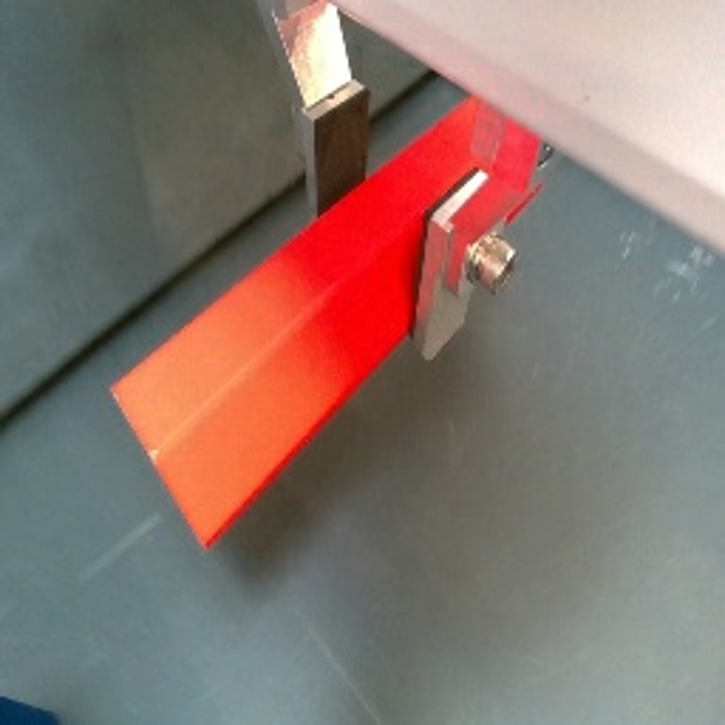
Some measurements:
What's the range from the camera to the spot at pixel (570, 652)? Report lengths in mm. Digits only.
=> 136
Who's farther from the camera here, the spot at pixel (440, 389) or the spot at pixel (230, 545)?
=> spot at pixel (440, 389)
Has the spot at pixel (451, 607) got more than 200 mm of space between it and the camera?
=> no
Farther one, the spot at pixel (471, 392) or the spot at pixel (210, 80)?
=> spot at pixel (210, 80)
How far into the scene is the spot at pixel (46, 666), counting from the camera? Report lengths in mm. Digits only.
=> 137
